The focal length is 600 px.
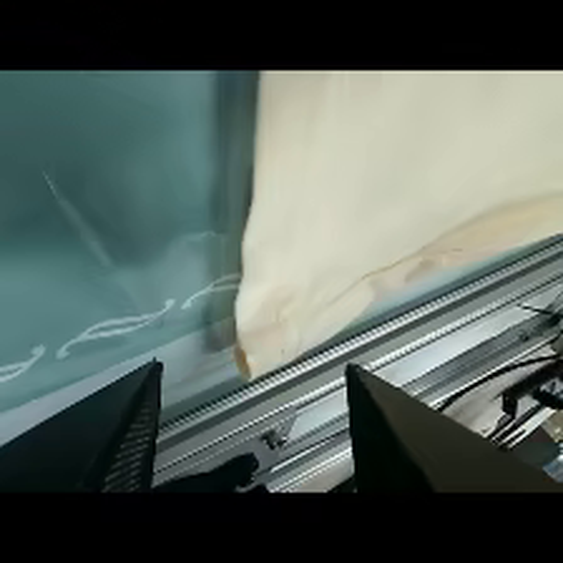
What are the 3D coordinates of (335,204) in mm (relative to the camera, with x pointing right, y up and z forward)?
(23, 27, 191)

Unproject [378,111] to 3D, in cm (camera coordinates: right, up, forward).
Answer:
(3.2, 4.9, 16.5)

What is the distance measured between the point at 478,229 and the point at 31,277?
20.0 centimetres

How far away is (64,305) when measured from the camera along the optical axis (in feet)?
0.520

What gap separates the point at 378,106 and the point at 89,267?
88 mm

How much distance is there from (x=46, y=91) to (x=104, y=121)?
0.046 feet

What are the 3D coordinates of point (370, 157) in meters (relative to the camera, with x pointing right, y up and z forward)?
(0.032, 0.040, 0.181)

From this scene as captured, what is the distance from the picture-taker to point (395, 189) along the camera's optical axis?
203 mm

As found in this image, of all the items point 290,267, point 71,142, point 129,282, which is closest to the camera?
point 71,142

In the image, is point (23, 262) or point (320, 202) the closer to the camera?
point (23, 262)

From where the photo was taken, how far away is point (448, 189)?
0.225 metres

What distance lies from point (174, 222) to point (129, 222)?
0.013m

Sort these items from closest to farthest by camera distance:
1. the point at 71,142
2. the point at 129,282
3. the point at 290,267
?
the point at 71,142 → the point at 129,282 → the point at 290,267

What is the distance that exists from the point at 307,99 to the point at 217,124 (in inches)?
0.98

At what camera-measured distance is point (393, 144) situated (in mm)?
182

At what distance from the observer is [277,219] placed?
0.181m

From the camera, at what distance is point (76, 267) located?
0.150 metres

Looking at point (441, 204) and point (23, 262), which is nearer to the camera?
point (23, 262)

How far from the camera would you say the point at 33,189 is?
12.5 cm

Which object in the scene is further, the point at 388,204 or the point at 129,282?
the point at 388,204

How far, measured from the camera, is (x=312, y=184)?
176mm

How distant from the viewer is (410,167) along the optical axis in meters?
0.198

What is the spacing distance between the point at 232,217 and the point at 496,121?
0.337 feet
